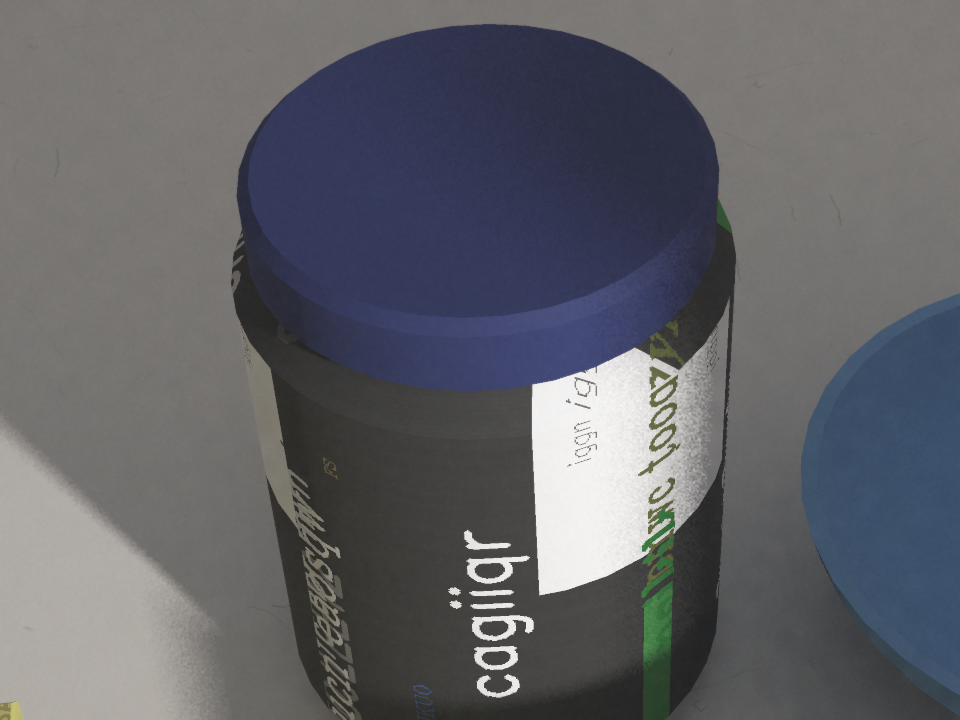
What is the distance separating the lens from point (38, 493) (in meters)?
0.433

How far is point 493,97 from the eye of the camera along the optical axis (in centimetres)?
33.3

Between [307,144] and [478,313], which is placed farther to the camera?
[307,144]

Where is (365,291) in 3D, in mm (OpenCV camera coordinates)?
(-17, -10, 301)

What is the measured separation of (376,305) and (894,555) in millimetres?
144

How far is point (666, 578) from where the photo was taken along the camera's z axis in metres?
0.348

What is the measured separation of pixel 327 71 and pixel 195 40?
214mm

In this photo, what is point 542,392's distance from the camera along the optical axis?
0.307 metres

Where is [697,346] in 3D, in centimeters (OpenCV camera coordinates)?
(3.3, -0.2, 31.8)

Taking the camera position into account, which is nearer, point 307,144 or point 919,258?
point 307,144

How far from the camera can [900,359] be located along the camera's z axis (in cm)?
40.7

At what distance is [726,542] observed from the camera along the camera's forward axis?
16.31 inches

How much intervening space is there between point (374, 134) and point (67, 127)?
21.3cm

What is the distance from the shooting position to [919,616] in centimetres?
39.0

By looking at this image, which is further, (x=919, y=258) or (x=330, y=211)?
(x=919, y=258)

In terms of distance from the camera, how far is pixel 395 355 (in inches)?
11.89

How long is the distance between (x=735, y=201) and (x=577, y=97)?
163 millimetres
